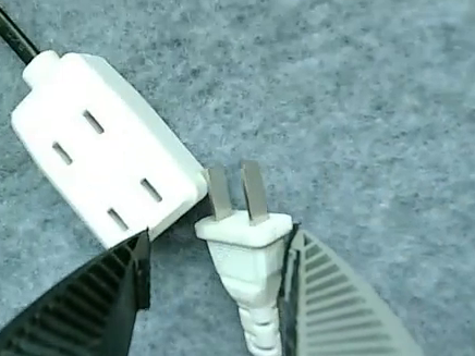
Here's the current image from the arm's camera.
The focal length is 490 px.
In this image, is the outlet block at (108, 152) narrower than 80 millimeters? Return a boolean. True
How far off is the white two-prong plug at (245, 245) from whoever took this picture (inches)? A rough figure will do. 5
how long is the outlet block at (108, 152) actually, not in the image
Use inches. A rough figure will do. 2
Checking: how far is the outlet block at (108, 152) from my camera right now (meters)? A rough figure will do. 0.12
